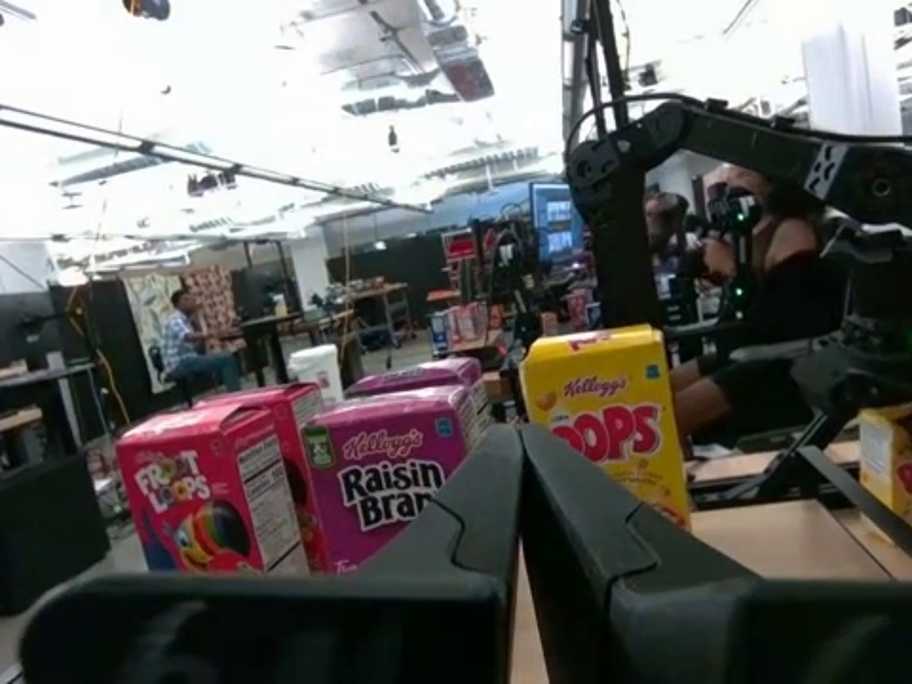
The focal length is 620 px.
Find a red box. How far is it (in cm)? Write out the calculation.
Pixel: (200, 456)
Edge pixels: (134, 517), (288, 481)
Size in pixels = √((288 - 134)² + (517 - 481)²) = 158 px
Real size ≈ 8.2 cm
Depth = focal length · real size / size in pixels = 620 · 8.2 / 158 = 32.2 cm
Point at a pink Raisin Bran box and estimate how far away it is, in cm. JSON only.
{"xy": [390, 443], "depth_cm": 26.4}
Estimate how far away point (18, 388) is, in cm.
338.1
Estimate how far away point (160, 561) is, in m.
0.327
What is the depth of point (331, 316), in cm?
514.7
